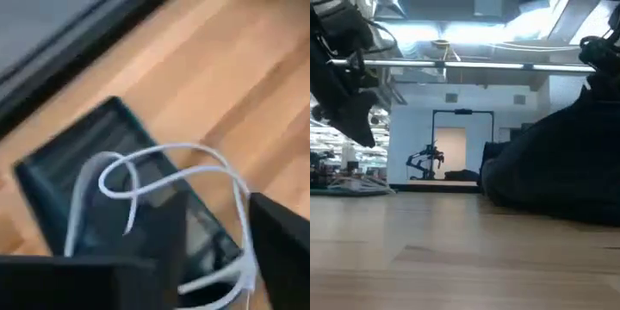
- the dark phone seen at (89, 184) along-axis offset from the fingertips: 12 centimeters
- the dark phone seen at (89, 184) lateral offset from jaws: Left 10 centimeters
